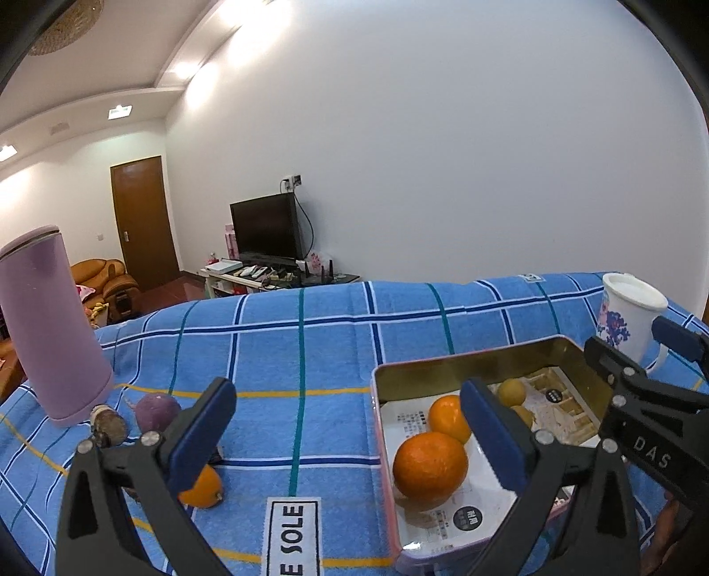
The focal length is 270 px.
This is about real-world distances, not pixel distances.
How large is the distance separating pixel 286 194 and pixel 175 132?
9.697 ft

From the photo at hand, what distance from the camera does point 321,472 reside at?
16.4 centimetres

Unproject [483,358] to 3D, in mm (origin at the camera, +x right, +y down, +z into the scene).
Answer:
(117, 47, 209)

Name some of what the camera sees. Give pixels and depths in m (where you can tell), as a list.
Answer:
- purple fruit (153, 409): 0.167 m
- large orange (430, 463): 0.131 m
- small orange (202, 487): 0.128 m
- metal tin (465, 365): 0.211 m
- lilac tumbler (48, 323)
- white mug (626, 314)

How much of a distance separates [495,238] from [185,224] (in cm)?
371.9

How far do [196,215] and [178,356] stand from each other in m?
3.279

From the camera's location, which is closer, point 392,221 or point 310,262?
point 392,221

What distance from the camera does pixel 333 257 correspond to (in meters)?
1.696

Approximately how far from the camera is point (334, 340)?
0.281 meters

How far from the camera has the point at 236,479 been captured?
0.521 ft

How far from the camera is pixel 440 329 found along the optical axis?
0.279 m

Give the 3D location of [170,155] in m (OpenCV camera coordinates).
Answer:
(-2.653, -2.219, 2.993)

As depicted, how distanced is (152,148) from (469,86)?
444.1 cm

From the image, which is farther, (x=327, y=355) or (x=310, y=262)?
(x=310, y=262)

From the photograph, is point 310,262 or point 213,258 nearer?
point 310,262

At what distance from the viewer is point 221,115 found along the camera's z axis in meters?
1.943

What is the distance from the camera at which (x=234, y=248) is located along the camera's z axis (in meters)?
2.259

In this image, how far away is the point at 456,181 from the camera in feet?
3.513
